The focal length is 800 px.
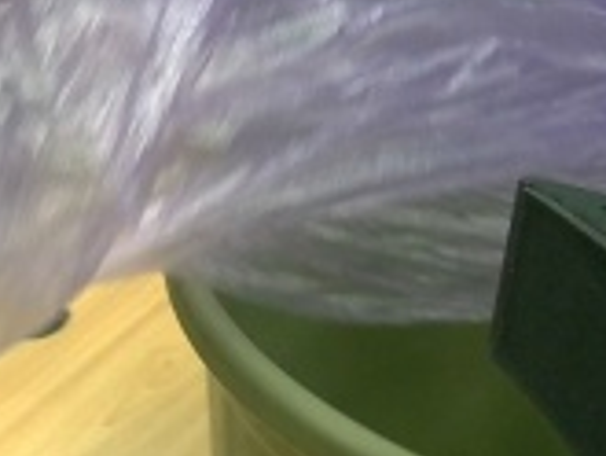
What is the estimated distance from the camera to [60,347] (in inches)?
18.61

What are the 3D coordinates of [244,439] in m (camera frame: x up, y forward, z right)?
(-0.054, 0.207, -0.016)

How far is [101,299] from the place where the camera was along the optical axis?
1.705 ft

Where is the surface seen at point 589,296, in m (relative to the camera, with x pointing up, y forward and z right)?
(-0.007, 0.092, 0.029)

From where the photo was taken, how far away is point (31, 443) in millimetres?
404

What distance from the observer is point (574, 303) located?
0.094 meters

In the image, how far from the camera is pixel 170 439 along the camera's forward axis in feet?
1.381

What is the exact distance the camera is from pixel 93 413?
1.404 ft

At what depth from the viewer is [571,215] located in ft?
0.311

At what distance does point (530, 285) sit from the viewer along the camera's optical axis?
10.2 cm

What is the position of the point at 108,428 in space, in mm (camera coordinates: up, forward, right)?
(-108, 421, -105)

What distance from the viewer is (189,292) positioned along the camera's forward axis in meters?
0.204
